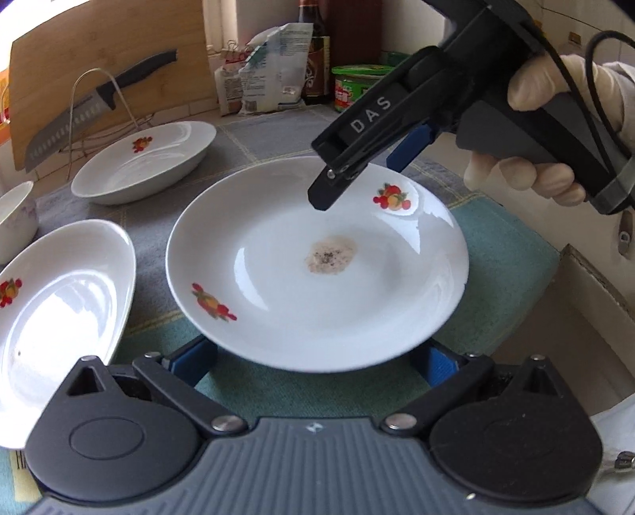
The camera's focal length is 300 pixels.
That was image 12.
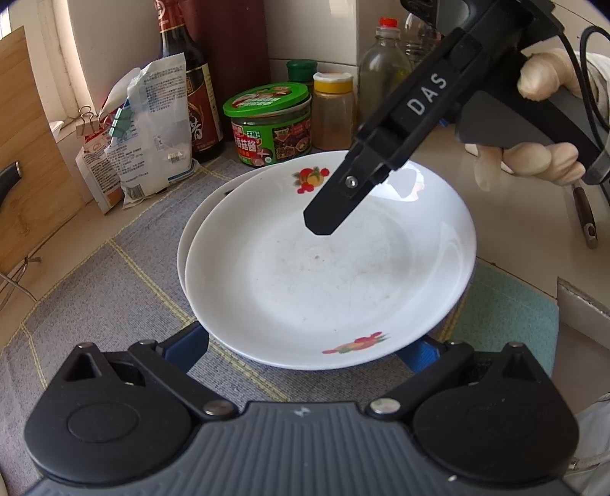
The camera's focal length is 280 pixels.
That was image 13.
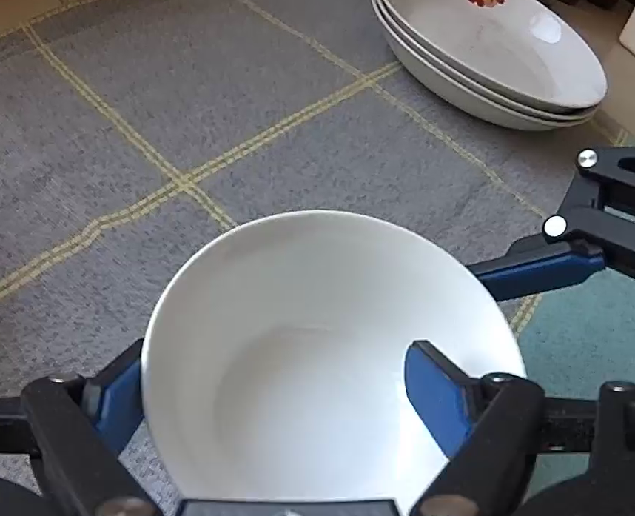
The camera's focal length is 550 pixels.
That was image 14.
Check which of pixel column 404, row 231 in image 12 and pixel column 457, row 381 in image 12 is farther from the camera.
pixel column 404, row 231 in image 12
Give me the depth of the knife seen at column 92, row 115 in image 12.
28.1 cm
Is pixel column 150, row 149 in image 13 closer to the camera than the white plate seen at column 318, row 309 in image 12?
no
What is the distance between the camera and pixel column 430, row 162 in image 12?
29.4 cm
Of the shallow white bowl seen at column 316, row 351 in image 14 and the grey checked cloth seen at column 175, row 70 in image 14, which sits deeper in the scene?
the grey checked cloth
